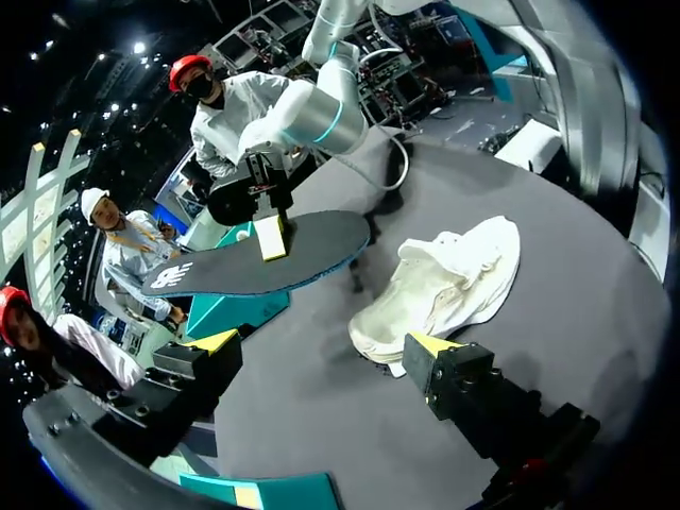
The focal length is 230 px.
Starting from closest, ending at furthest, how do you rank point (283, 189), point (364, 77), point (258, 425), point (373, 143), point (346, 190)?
point (283, 189)
point (258, 425)
point (346, 190)
point (373, 143)
point (364, 77)

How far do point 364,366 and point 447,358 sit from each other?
0.982 ft

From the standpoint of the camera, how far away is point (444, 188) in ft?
1.441

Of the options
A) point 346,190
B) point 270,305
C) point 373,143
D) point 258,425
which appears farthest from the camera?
point 373,143

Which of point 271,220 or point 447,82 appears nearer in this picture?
point 271,220

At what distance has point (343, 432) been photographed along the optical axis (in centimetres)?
27.2

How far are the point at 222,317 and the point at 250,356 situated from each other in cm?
12.5

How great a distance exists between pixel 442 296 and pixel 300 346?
1.059 feet

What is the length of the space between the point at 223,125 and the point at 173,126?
5.335m

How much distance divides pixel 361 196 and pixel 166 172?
6.254m

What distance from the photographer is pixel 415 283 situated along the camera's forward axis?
26.2 centimetres

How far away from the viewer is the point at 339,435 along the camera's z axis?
0.272m

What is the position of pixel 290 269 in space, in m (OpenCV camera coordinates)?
(-0.036, 0.012, 0.189)

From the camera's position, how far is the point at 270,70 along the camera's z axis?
1.627 m

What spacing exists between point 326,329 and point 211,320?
30.3cm

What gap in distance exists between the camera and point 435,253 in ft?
0.652

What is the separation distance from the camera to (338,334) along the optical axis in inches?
15.83

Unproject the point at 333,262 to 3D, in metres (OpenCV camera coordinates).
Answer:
(0.000, 0.007, 0.184)

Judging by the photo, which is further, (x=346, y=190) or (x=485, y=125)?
(x=485, y=125)

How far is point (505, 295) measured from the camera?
0.236 m

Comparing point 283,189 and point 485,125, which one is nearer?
point 283,189

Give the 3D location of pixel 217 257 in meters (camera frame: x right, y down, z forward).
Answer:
(-0.120, 0.003, 0.213)

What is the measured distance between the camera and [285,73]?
1.649 meters
